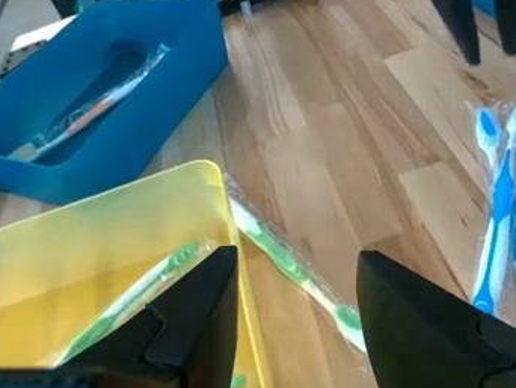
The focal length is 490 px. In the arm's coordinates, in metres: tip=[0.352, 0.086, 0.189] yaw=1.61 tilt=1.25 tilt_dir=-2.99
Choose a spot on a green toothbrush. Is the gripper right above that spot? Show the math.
Green toothbrush: at (344, 313)
Spot straight below the gripper: below the image
Offset right in the image: about -0.009 m
Offset up in the image: about 0.094 m
Image right, in the arm's axes = (cos(yaw), sin(yaw)) = (cos(1.61), sin(1.61)) = (-0.039, 0.999)
Image up, in the arm's axes = (-sin(yaw), cos(yaw)) = (-0.999, -0.039)
Move = offset right * image right + offset up * image up = -0.009 * (-0.039, 0.999) + 0.094 * (-0.999, -0.039) = (-0.094, -0.013) m
New position = tip + move = (0.352, 0.086) + (-0.094, -0.013) = (0.258, 0.073) m
Length of the move = sqrt((-0.094)^2 + (-0.013)^2) = 0.095 m
Lined up (within 0.02 m)? 0.095 >= 0.02, so no
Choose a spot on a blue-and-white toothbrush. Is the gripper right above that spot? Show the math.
Blue-and-white toothbrush: at (495, 255)
Spot straight below the gripper: below the image
Offset right in the image: about 0.080 m
Offset up in the image: about 0.119 m
Image right, in the arm's axes = (cos(yaw), sin(yaw)) = (cos(1.61), sin(1.61)) = (-0.039, 0.999)
Image up, in the arm's axes = (-sin(yaw), cos(yaw)) = (-0.999, -0.039)
Move = offset right * image right + offset up * image up = 0.080 * (-0.039, 0.999) + 0.119 * (-0.999, -0.039) = (-0.122, 0.075) m
New position = tip + move = (0.352, 0.086) + (-0.122, 0.075) = (0.230, 0.161) m
Length of the move = sqrt((-0.122)^2 + 0.075^2) = 0.143 m
Lined up (within 0.02 m)? 0.143 >= 0.02, so no
